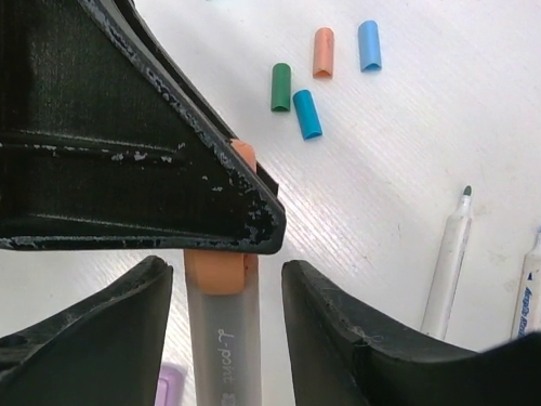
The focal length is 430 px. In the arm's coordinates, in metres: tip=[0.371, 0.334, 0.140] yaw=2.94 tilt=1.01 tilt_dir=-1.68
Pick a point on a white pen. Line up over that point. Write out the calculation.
White pen: at (539, 261)
Where the gripper would land: (224, 268)
Gap right in the image ≈ 0.162 m
Gap up in the image ≈ 0.005 m
Image right, in the arm's axes = (cos(yaw), sin(yaw)) = (cos(2.94), sin(2.94)) = (-0.980, 0.200)
Image up, in the arm's axes = (-sin(yaw), cos(yaw)) = (-0.200, -0.980)
Move = gap right × image right + gap up × image up = 0.162 × (-0.980, 0.200) + 0.005 × (-0.200, -0.980) = (-0.160, 0.028) m
Target = tip + move = (0.371, 0.334) + (-0.160, 0.028) = (0.211, 0.362) m
Length of the move = √((-0.160)² + 0.028²) = 0.162 m
Lined up already (within 0.02 m)? 0.162 ≥ 0.02, so no
